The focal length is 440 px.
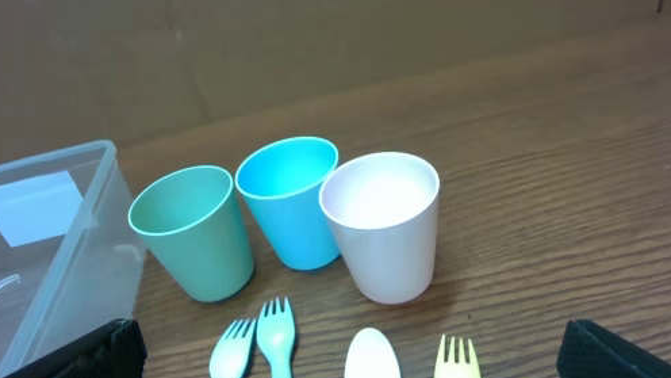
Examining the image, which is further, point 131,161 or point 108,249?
point 131,161

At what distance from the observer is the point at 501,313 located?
0.918 feet

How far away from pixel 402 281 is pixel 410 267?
0.043ft

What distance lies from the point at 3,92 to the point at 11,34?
7.9cm

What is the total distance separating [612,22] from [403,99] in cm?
34.8

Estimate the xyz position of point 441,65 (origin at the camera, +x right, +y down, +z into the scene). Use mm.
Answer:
(152, -176, 620)

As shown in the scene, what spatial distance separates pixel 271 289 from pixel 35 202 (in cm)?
22.8

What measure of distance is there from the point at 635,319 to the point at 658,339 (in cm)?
1.6

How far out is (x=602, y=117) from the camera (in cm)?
43.7

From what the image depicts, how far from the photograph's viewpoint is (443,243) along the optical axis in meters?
0.341

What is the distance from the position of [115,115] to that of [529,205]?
525mm

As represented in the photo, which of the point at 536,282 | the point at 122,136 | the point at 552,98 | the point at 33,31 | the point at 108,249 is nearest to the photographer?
the point at 536,282

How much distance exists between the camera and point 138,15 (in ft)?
1.737

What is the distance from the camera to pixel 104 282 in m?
0.323

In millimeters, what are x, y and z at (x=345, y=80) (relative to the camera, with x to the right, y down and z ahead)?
(15, -151, 612)

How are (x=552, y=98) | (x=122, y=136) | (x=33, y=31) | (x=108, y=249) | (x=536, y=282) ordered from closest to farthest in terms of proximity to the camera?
(x=536, y=282) → (x=108, y=249) → (x=552, y=98) → (x=33, y=31) → (x=122, y=136)

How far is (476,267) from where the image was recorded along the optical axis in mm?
315

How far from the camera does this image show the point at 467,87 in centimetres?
55.0

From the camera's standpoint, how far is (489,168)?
40.6cm

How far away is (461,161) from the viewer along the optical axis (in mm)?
423

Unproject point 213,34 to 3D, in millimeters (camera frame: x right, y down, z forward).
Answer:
(-154, -195, 554)

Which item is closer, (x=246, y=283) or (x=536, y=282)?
(x=536, y=282)
